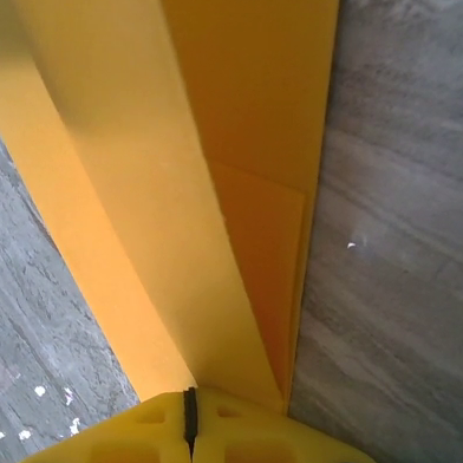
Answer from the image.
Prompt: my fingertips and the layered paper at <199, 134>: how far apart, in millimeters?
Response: 57

